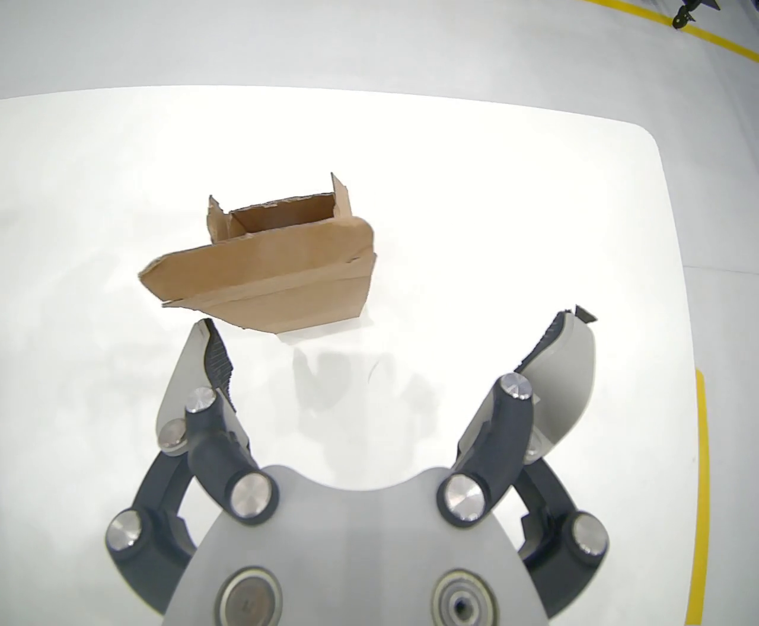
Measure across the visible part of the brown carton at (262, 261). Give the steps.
Actual size ≈ 7.8 cm
Edges: (142, 283), (373, 242)
Size in the image = √((373 - 142)² + (283 - 242)²) = 235 px
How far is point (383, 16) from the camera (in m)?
1.094
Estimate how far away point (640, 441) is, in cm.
25.7
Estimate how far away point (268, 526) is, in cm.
5.5
